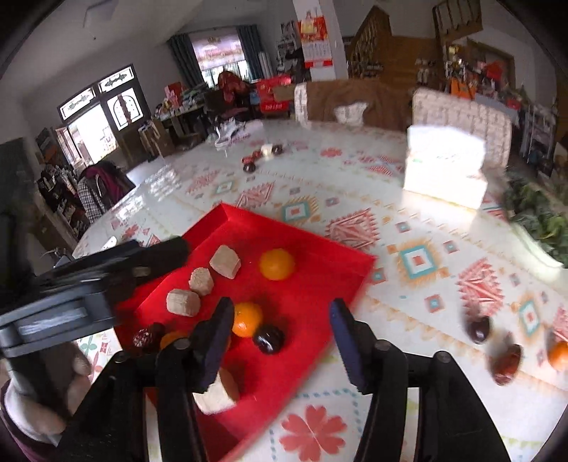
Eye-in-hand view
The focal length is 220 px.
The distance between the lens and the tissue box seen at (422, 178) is 0.26 m.
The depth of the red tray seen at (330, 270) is 0.23 m.
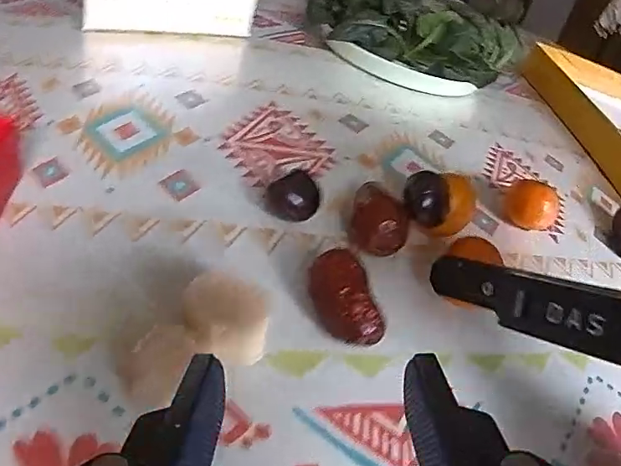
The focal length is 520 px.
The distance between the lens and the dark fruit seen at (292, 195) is 0.25 m.
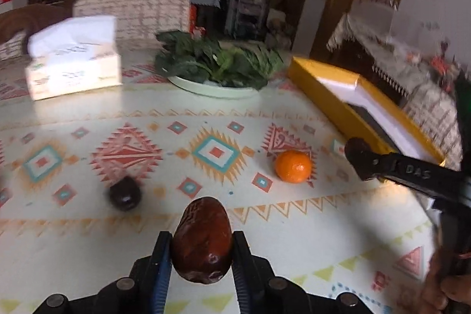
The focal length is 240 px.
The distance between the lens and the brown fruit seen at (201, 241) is 0.10 m.
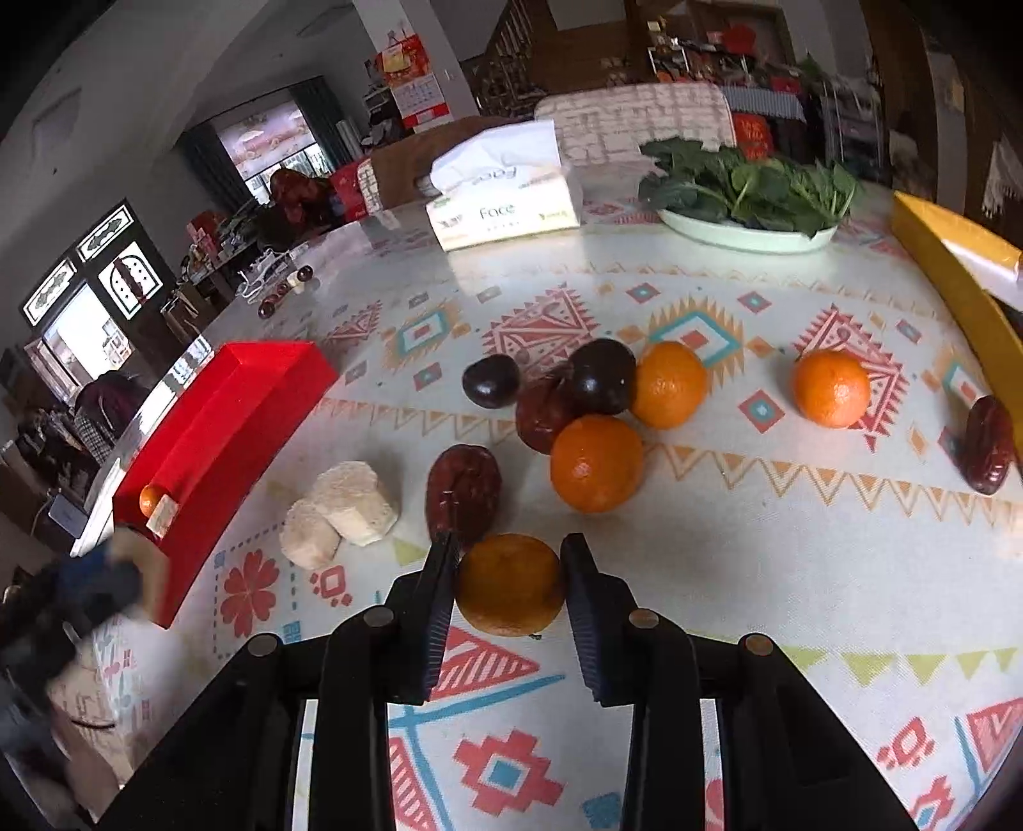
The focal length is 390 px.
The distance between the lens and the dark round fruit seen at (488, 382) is 0.18 m.
